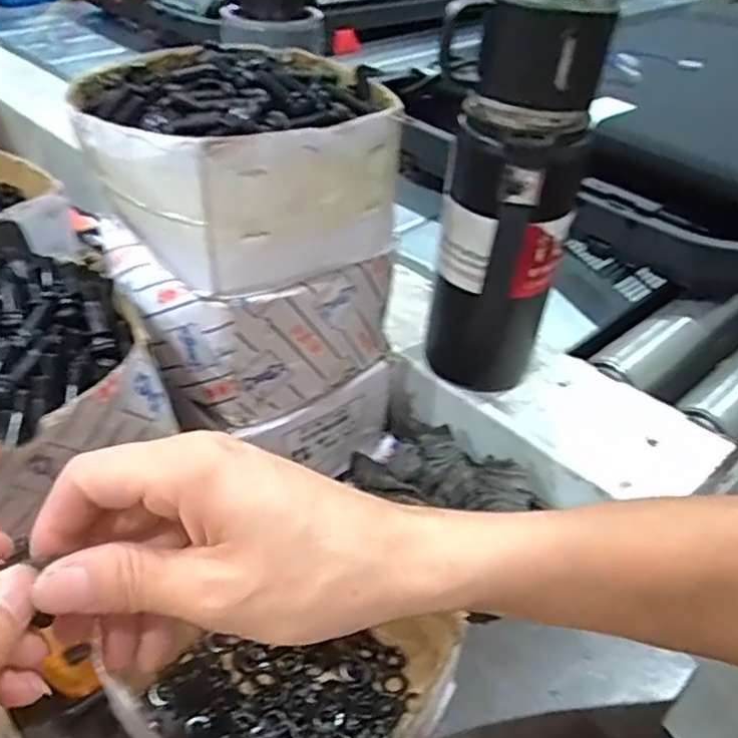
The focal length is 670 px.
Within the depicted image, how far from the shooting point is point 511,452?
17.83 inches

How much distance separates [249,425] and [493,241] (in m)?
0.176

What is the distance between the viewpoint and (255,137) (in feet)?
1.012

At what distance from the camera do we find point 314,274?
1.216ft

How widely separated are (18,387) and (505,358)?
293mm

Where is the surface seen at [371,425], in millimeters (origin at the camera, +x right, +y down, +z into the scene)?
(2, 41, 478)

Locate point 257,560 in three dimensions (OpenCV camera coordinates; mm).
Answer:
(-36, 62, 213)

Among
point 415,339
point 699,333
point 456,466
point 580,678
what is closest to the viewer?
point 580,678

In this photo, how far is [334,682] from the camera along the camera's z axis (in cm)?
35.7

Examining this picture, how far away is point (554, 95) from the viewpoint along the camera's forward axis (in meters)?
0.349

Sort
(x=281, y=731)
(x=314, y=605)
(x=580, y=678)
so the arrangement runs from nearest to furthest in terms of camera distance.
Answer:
(x=314, y=605) → (x=281, y=731) → (x=580, y=678)

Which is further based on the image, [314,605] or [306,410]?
[306,410]

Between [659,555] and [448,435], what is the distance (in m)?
0.216

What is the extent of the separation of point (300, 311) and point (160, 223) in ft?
0.276

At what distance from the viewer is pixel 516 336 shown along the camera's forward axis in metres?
0.451

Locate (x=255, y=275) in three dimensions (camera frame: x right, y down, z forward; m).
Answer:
(-0.058, -0.047, 0.345)

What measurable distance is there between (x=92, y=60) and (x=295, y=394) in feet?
2.997

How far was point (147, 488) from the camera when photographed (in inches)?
8.60

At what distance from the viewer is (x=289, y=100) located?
1.094 ft

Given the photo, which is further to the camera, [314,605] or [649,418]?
[649,418]

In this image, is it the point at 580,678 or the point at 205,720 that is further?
the point at 580,678

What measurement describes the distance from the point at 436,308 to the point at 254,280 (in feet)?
0.499

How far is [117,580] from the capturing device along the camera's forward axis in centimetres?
21.6
